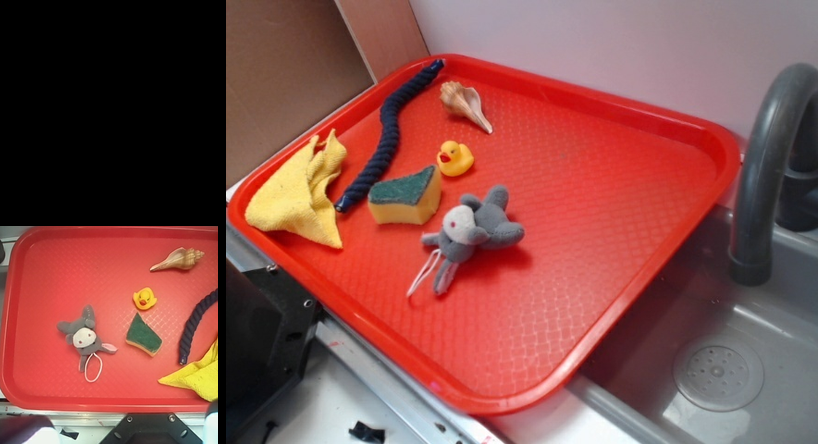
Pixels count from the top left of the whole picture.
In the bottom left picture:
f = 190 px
### Hey, how wide's the rubber duck at 144,298?
Probably around 33mm.

### Camera-to-rubber duck at 144,298 range?
294mm, roughly.

### Depth reading at the red tray at 45,248?
Estimated at 319mm.

### Which is the more faraway one, the seashell at 179,260 or the grey plush toy at 83,337?
That would be the seashell.

